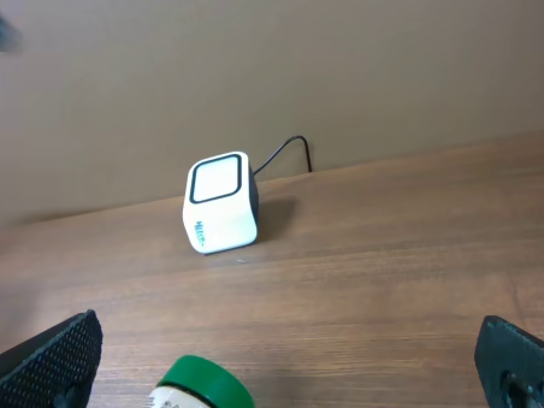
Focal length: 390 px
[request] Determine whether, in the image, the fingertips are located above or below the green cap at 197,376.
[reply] above
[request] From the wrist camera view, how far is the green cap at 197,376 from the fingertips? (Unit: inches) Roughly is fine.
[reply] 7 inches
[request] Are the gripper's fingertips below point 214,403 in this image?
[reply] no
